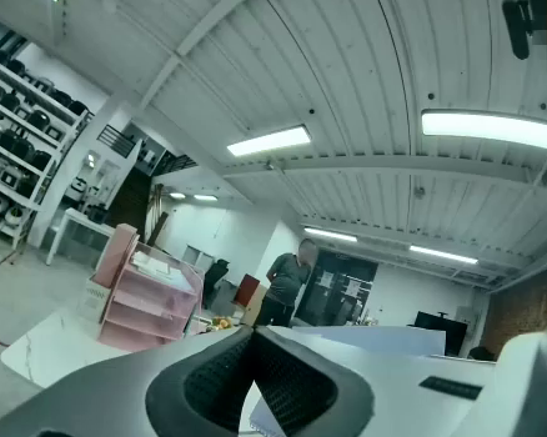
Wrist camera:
3D distance between the surface at [426, 270] and the surface at [93, 132] (m): 7.19
the surface at [255, 196] z distance from camera (m): 4.69
the surface at [93, 132] depth estimate (m): 2.00
measured distance the surface at [176, 242] to the surface at [255, 196] (m): 3.12
the surface at [217, 194] z distance from camera (m): 5.06
distance from camera to the surface at [176, 242] (m): 5.59
the surface at [426, 270] depth (from camera) (m): 3.91
